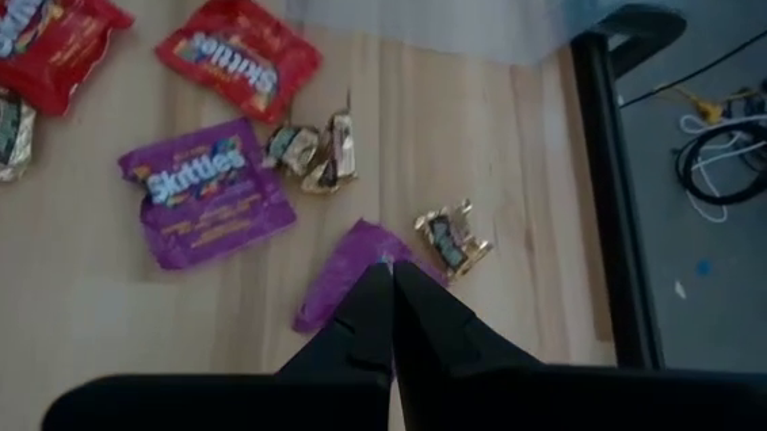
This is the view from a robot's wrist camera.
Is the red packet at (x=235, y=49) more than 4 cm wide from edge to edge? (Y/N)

Y

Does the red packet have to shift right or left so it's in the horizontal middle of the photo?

right

